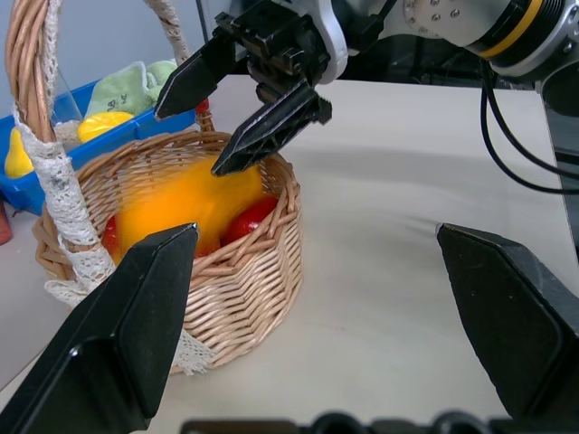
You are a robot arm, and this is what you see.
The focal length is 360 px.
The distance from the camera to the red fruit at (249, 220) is thirty centimetres.
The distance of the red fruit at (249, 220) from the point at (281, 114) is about twelve centimetres.
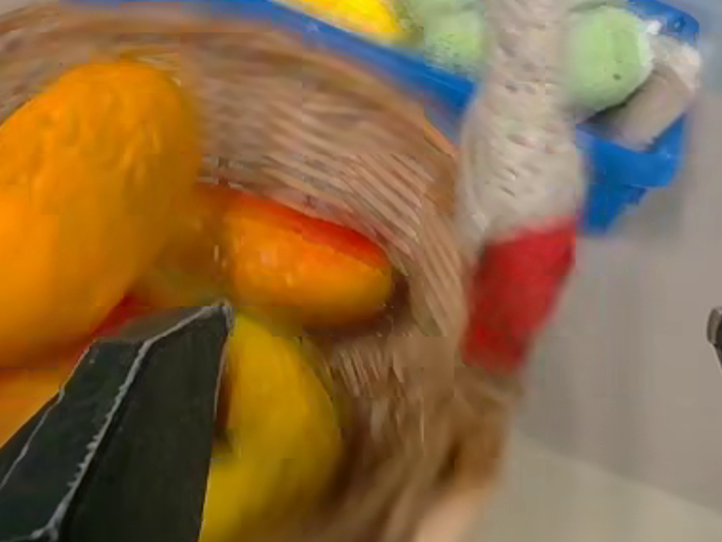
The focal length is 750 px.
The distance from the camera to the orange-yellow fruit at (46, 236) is eighteen centimetres.
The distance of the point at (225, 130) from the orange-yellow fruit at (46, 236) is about eleven centimetres.
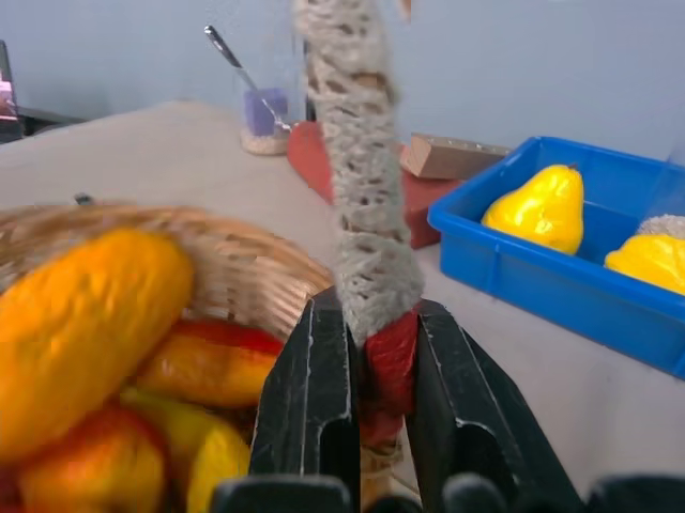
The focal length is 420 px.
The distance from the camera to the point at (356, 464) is six centimetres.
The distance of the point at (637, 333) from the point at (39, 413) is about thirty centimetres.
